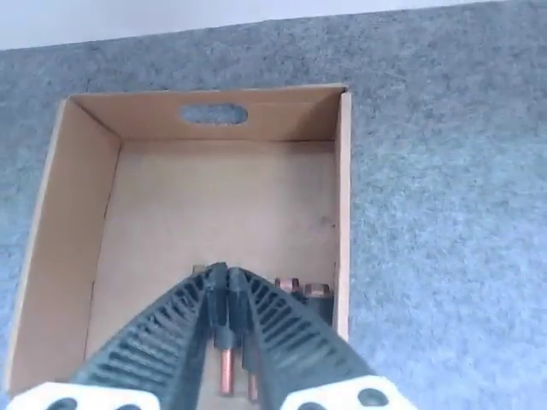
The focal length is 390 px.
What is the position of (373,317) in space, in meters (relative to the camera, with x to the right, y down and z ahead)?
(0.069, 0.076, 0.253)

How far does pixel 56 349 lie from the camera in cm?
25.2

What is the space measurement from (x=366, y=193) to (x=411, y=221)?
0.04 m

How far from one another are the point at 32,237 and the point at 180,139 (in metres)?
0.13

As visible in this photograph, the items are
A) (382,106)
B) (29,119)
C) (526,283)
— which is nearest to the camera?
(526,283)

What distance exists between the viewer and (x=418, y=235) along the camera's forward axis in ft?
0.86

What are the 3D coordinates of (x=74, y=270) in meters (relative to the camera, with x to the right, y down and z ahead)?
(-0.134, 0.049, 0.272)

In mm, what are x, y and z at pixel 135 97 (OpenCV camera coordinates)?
(-88, -69, 261)

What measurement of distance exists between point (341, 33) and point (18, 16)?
285mm

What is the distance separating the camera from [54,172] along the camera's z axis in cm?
25.4

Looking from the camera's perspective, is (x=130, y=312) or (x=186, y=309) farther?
(x=130, y=312)

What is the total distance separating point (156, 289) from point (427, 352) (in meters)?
0.19

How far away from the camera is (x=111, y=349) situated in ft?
0.29

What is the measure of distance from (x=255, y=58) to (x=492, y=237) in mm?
228

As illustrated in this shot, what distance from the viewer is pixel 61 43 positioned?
1.234 ft

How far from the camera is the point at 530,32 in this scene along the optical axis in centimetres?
28.5

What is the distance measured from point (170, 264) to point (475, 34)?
289 millimetres

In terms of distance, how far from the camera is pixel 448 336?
0.794 ft

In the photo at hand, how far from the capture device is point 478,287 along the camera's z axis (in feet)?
0.81

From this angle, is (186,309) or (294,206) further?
(294,206)

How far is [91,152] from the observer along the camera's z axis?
0.29m

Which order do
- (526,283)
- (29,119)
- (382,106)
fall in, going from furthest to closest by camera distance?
(29,119) → (382,106) → (526,283)

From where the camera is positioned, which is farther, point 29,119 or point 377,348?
point 29,119
